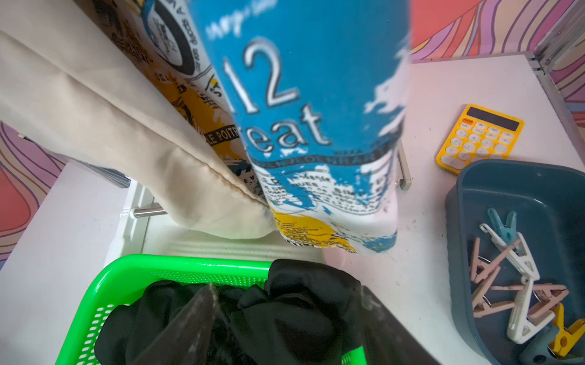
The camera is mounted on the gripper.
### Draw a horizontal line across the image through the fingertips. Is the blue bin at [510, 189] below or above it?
above

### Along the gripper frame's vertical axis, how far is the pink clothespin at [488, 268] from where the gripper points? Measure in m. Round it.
down: 0.13 m

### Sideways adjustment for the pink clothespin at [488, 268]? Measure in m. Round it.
right: 0.28 m

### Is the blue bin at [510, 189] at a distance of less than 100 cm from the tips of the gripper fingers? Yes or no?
yes

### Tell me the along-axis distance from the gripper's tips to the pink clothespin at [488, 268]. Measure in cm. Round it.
14 cm

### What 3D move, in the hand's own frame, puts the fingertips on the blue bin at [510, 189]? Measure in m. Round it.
right: 0.35 m; down: 0.06 m; forward: 0.22 m

